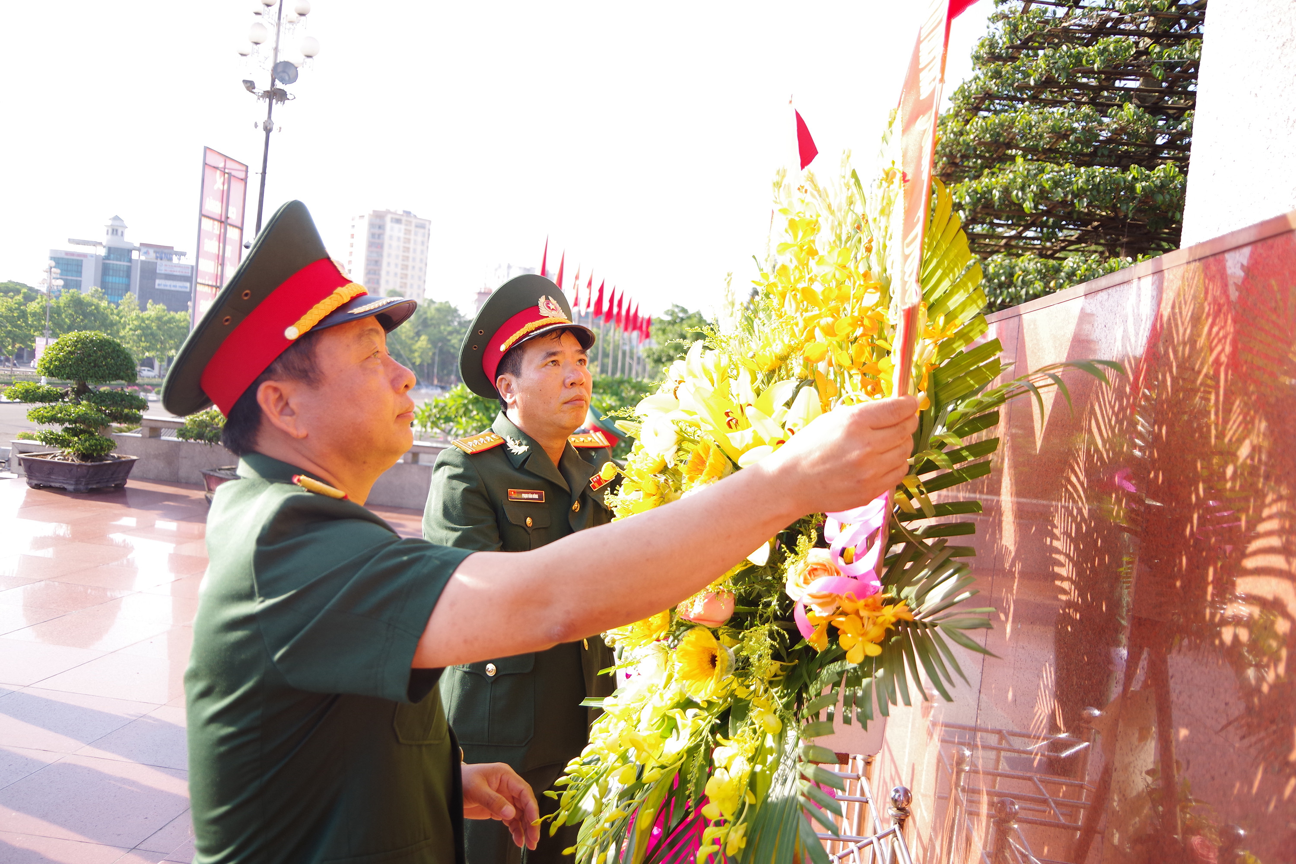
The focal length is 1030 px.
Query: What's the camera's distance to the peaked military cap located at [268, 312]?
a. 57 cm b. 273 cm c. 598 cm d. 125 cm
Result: d
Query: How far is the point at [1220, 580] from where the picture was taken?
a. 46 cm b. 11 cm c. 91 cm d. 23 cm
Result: c
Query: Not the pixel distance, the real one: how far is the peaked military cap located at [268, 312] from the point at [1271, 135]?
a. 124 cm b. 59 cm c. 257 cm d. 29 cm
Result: a
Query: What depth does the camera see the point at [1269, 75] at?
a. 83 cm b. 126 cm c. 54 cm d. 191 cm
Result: b
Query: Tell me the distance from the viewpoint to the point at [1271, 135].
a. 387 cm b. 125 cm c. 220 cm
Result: b
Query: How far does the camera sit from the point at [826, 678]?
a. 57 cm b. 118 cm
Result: b
